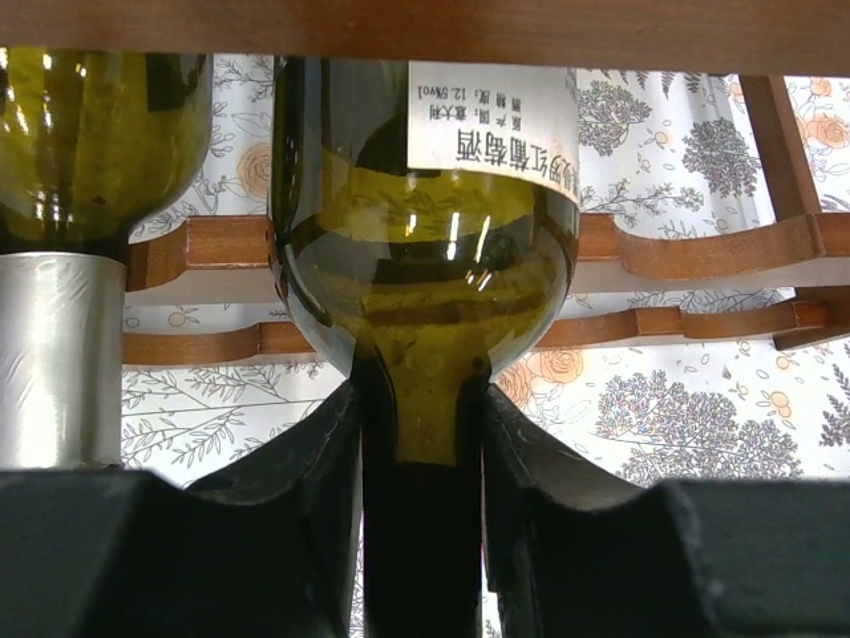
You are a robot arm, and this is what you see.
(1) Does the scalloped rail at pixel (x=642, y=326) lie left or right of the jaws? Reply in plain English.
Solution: The answer is right.
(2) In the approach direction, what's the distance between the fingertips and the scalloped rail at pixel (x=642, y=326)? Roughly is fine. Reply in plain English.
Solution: About 9 cm.
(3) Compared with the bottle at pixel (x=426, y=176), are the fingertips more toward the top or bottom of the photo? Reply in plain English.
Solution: The fingertips are nearer the bottom of the photo than the bottle at pixel (x=426, y=176).
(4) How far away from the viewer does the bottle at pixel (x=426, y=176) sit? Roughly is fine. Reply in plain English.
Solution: The depth is 10 cm.
